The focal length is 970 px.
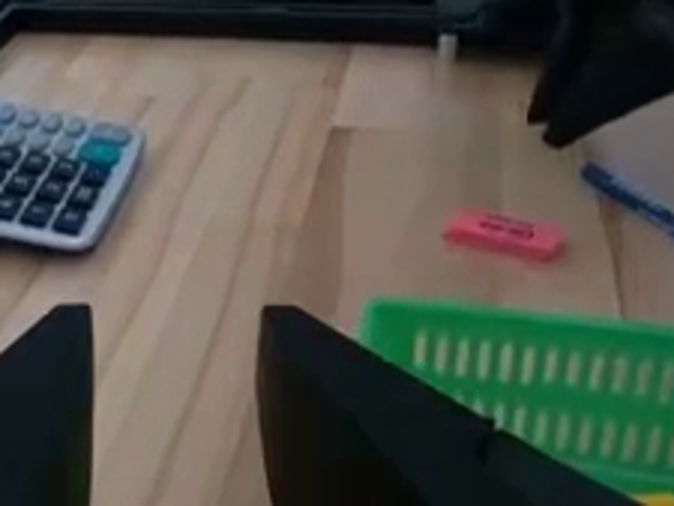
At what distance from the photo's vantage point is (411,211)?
49.7 centimetres

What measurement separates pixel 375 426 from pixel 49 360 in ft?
0.10

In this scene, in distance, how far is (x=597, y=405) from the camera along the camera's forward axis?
0.35m

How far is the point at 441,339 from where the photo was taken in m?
0.35

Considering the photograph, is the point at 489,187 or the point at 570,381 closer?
the point at 570,381

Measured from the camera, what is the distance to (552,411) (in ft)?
1.17

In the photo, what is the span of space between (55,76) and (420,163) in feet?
0.82

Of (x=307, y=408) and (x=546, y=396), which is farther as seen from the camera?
(x=546, y=396)

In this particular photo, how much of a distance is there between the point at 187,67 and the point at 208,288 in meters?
0.24

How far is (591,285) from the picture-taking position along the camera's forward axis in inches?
17.78

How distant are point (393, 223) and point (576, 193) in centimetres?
9.3

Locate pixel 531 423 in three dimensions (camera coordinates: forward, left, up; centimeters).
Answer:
(35.9, -6.3, -5.7)

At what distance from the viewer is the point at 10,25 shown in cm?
66.3

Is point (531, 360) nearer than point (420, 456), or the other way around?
point (420, 456)

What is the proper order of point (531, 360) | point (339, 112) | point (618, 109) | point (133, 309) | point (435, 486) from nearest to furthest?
point (435, 486)
point (531, 360)
point (133, 309)
point (618, 109)
point (339, 112)

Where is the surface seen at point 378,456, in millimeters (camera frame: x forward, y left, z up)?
(75, -3, -15)

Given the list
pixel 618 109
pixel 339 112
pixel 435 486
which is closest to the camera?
pixel 435 486

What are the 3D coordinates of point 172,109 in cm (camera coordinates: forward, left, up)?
(58.1, 9.9, 8.7)

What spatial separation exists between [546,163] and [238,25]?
0.792 feet

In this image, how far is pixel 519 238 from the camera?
473mm

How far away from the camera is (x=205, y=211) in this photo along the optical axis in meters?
0.49

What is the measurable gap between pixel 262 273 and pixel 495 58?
264 millimetres

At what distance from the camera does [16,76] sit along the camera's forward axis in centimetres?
61.6
